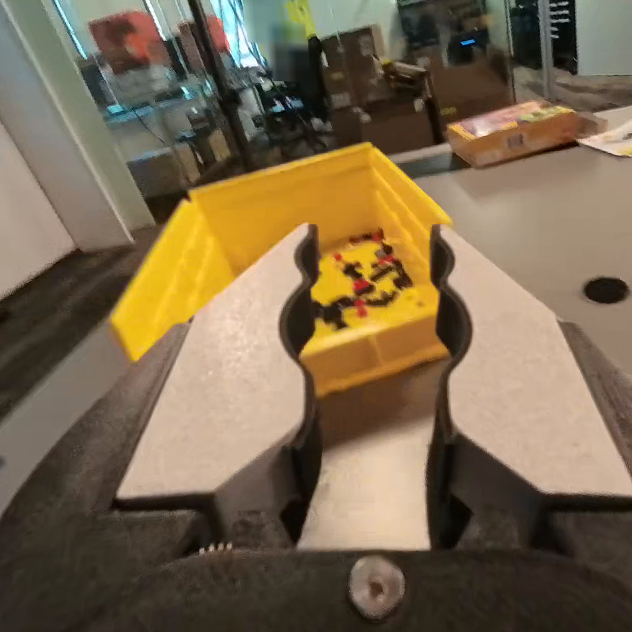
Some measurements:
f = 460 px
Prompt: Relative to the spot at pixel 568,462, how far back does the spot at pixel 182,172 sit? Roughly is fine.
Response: 3.6 m, approximately.

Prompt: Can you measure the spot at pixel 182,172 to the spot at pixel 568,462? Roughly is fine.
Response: Around 4.0 m, point to point.

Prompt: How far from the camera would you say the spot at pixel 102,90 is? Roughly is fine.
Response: 3.4 m.

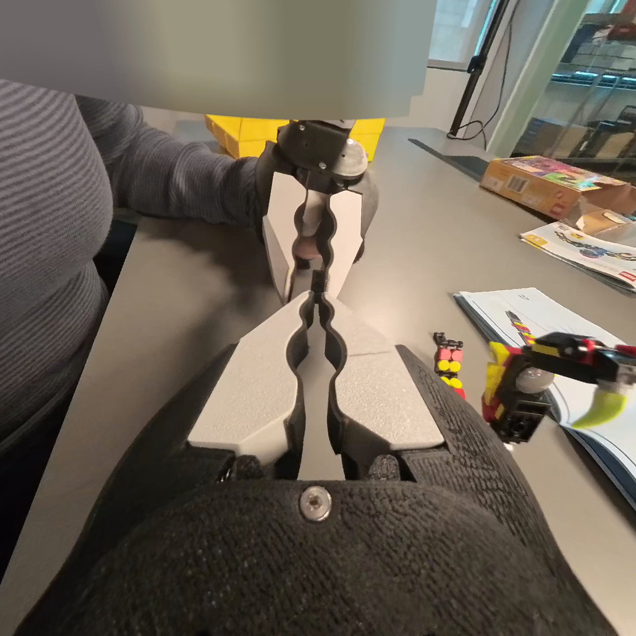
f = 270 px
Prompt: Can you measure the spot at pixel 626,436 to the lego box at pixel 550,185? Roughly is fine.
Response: Around 0.4 m, point to point.

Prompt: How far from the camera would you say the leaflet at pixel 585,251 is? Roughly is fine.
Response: 0.3 m.

